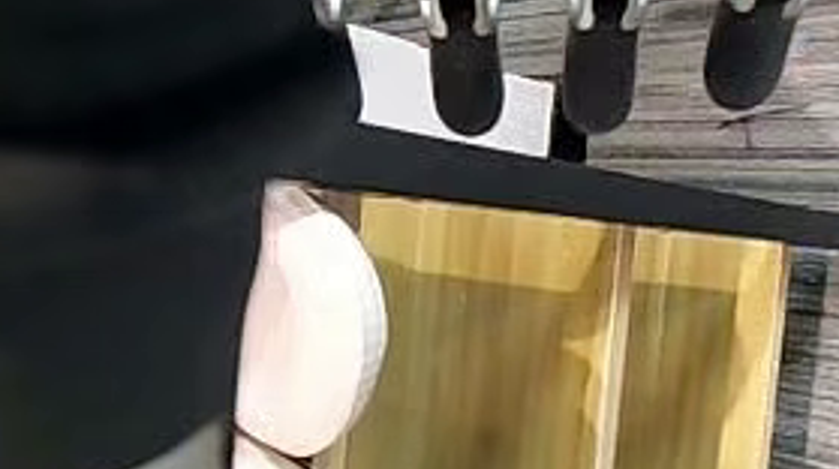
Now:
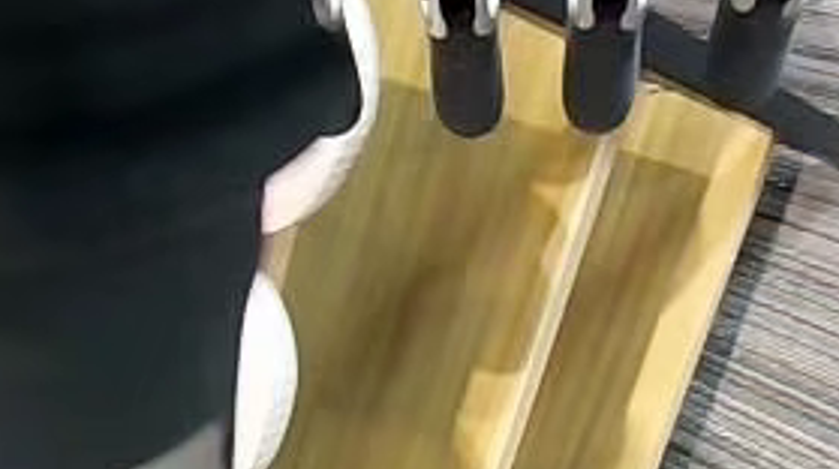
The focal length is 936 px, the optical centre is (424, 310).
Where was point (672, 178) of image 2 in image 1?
[702, 300]
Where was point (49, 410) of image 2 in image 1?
on the gripper
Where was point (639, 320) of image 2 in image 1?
[703, 436]
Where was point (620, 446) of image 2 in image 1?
out of view
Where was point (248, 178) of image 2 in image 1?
on the gripper
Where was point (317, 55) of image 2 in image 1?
on the gripper
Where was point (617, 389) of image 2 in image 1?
out of view
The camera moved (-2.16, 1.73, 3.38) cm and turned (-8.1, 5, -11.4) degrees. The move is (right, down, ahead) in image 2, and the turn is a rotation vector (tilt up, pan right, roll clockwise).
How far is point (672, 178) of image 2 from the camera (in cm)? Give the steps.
Match in image 1: (702, 300)
Lens distortion: small
With the camera's turn undone = (702, 300) rotated by (8.1, -5, 11.4) degrees = (627, 216)
Disparity in x = 627 - 672 = -45 px
Pixels from centre = 627 - 424 = 203 px
Depth = (focal length * move right - pixels from centre * move ahead) / disparity = (936 * (-2.16) - 203 * 3.38) / (-45) = (-2021.76 - 686.14) / (-45) = -2707.9 / (-45) = 60.2 cm
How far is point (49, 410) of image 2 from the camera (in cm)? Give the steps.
Match in image 1: it moves with the camera, so can't triangulate
Depth ~ 5.1 cm
